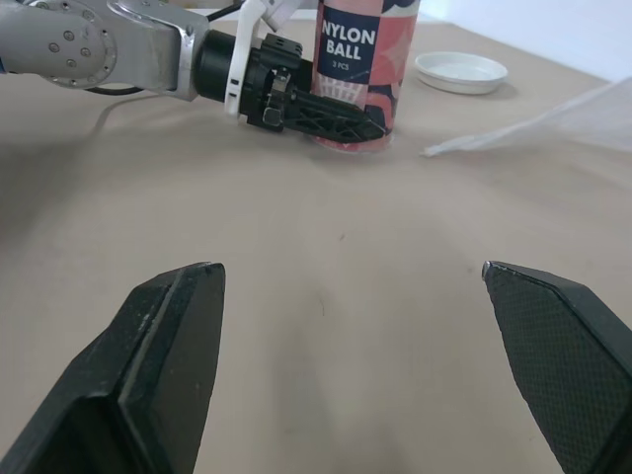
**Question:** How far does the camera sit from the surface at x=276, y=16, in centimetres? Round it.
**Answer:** Close to 25 cm.

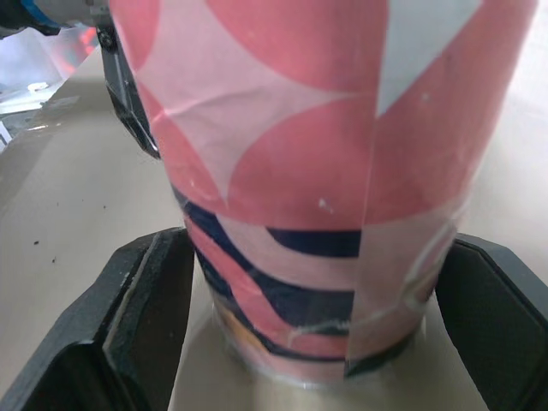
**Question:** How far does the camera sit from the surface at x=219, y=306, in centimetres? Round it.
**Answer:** Close to 8 cm.

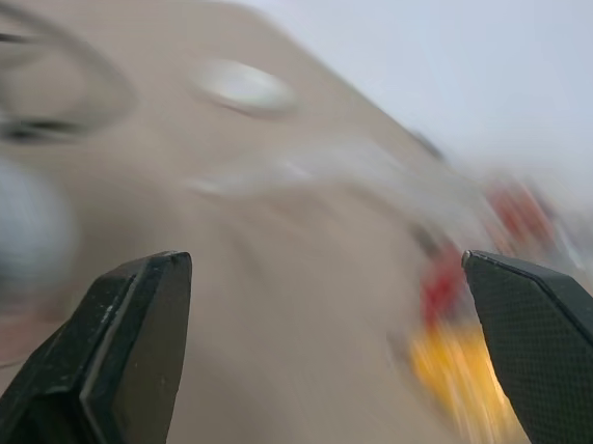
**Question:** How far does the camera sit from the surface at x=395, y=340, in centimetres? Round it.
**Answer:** Close to 32 cm.

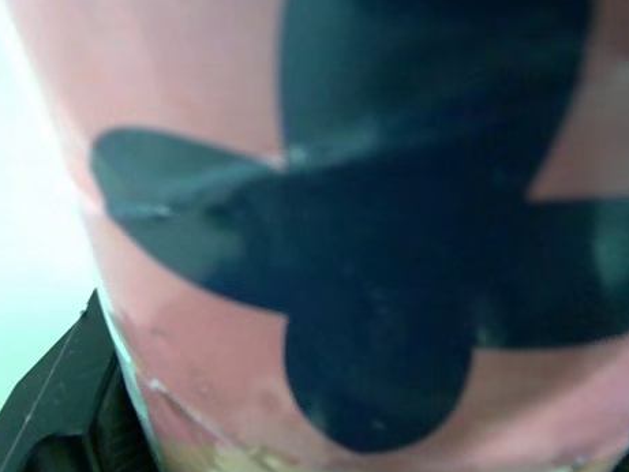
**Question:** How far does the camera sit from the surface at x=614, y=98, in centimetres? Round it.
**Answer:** Close to 5 cm.

